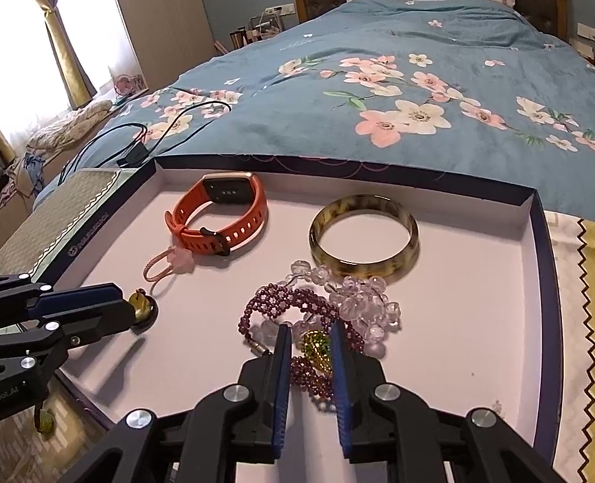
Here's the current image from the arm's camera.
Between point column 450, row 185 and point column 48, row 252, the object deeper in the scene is point column 48, row 252.
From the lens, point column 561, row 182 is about 0.286 m away.
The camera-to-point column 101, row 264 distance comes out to 0.217 m.
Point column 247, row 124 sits 0.460 m from the camera.
